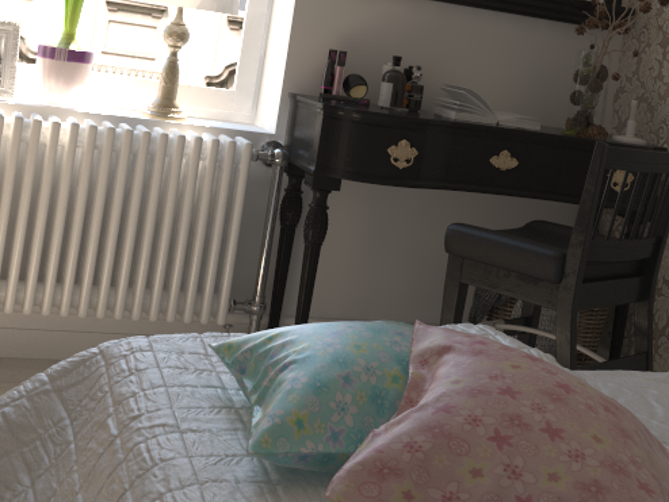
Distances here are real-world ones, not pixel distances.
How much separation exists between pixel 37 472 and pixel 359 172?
1.61 metres

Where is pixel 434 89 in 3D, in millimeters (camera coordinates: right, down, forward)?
(307, -494, 3681)

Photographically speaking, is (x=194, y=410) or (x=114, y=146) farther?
(x=114, y=146)

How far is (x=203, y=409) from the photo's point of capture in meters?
1.62

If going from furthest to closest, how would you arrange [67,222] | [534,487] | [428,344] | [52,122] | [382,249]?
[382,249], [67,222], [52,122], [428,344], [534,487]

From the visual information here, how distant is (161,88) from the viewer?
3.50 meters

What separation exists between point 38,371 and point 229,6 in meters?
1.12

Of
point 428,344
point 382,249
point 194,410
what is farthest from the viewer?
point 382,249

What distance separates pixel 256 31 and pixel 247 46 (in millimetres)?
56

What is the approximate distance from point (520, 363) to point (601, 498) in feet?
0.66

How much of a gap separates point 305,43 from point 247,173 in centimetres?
45

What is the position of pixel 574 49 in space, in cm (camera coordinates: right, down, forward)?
(78, -65, 380)

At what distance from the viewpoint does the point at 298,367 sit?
1498 millimetres

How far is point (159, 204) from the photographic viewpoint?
346 cm

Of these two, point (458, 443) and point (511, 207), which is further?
point (511, 207)

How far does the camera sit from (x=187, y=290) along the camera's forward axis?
11.3ft

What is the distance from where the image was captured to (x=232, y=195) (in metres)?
3.47

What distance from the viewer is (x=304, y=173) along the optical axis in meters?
3.52

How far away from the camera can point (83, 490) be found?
5.25 ft

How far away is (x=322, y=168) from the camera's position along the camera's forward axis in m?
3.26

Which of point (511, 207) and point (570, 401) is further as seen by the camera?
point (511, 207)

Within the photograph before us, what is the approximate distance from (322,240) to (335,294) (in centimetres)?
43

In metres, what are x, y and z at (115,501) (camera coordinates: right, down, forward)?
(-0.25, 0.28, 1.46)
